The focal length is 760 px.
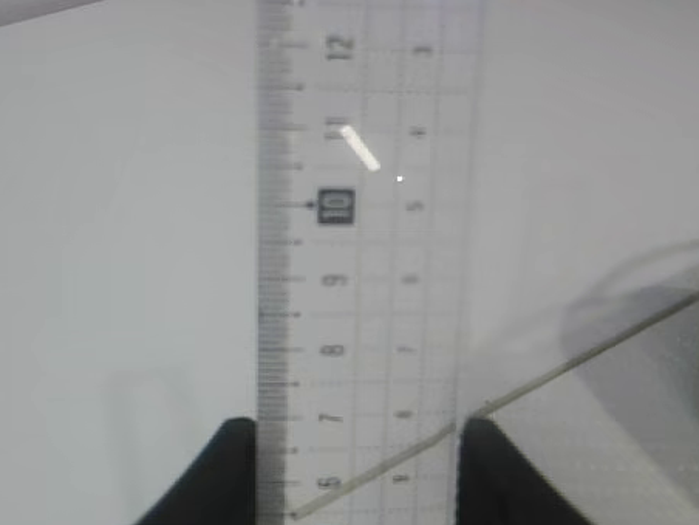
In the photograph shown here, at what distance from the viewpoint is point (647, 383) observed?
1.090ft

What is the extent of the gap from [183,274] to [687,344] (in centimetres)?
25.1

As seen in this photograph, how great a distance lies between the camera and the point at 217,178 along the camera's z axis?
0.475 metres

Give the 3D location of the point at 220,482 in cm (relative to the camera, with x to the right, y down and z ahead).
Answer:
(-1.6, 2.8, 9.5)

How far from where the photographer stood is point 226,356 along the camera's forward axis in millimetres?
359

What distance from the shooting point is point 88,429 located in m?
0.331

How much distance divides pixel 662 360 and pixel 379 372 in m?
0.269

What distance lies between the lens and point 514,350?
35.2cm

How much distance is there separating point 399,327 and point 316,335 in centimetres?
1.2

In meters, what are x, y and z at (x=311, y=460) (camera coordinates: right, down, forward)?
(-0.006, 0.029, 0.112)

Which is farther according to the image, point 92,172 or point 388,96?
point 92,172

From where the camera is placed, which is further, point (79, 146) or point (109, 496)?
point (79, 146)

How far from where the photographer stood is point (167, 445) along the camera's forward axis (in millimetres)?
322

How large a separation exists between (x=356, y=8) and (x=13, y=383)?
310mm

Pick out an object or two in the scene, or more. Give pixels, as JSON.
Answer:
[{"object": "clear ruler", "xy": [359, 236]}]

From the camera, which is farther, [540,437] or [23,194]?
[23,194]

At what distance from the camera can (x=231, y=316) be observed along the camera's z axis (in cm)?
37.9

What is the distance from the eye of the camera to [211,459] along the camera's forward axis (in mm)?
102
